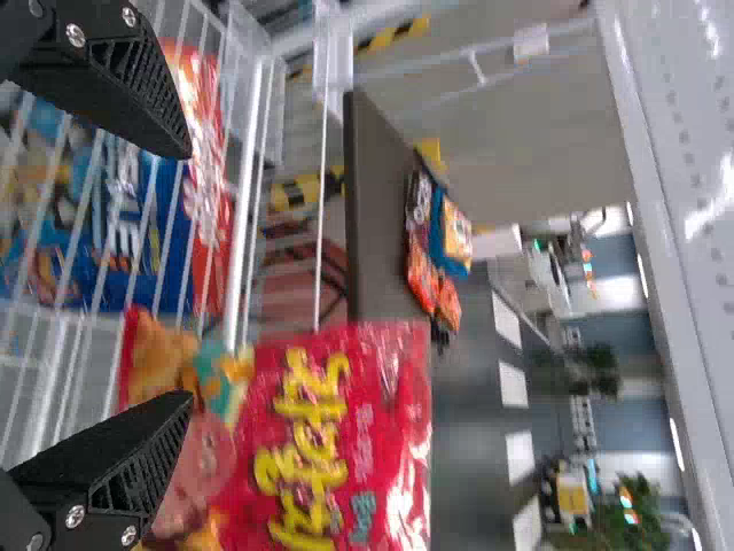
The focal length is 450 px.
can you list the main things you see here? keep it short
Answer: snack bags, a wire rack, black gripper fingers, a dark counter, plants
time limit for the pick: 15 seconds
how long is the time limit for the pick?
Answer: 15 seconds
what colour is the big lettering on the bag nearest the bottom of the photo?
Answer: yellow
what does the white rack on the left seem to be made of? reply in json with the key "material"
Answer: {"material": "metal wire"}
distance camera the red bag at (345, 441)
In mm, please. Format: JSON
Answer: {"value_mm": 277}
